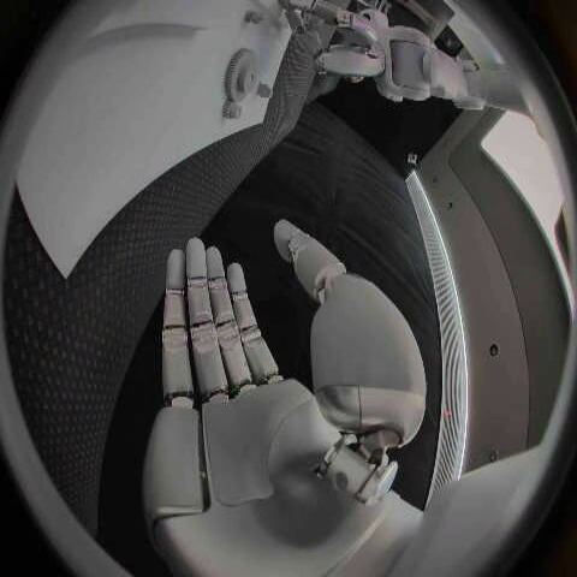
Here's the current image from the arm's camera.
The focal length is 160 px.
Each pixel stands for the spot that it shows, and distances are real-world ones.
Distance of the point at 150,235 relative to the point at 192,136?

The point at 192,136 and the point at 150,235 are 10.3 centimeters apart.

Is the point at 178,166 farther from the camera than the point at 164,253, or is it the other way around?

Between the point at 178,166 and the point at 164,253, the object deeper in the scene is the point at 164,253.

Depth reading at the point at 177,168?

The point at 177,168 sits 14.2 centimeters from the camera.

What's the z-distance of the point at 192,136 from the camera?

The depth of the point at 192,136 is 13.5 centimeters.

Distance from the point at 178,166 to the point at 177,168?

The point at 177,168 and the point at 178,166 sit about 0.3 centimeters from each other.

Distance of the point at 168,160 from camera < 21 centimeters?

yes

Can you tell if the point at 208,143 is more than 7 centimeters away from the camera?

yes

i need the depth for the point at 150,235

The distance between the lens and the point at 150,235 is 14.7 centimeters.

